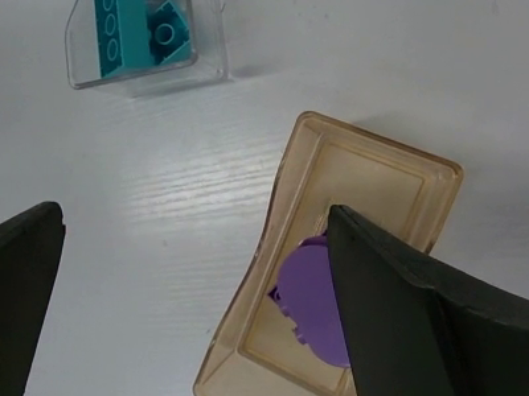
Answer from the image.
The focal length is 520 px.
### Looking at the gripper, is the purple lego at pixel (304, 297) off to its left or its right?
right

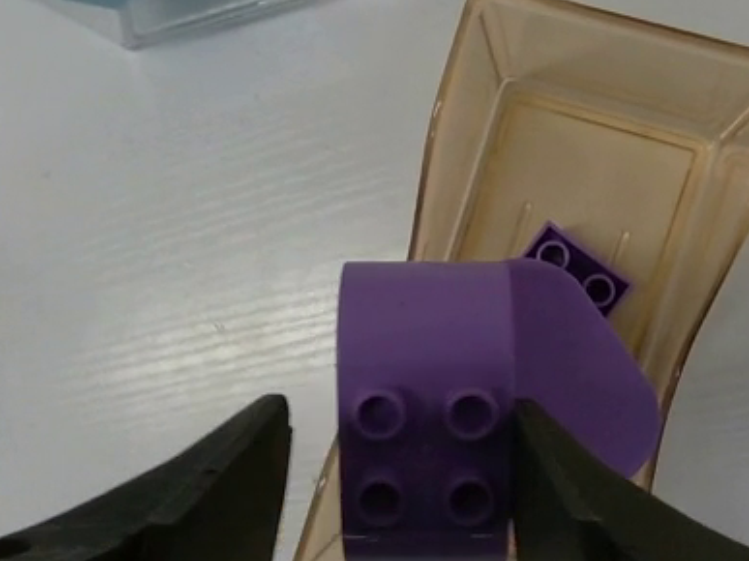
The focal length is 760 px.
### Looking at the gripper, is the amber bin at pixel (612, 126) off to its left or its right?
right

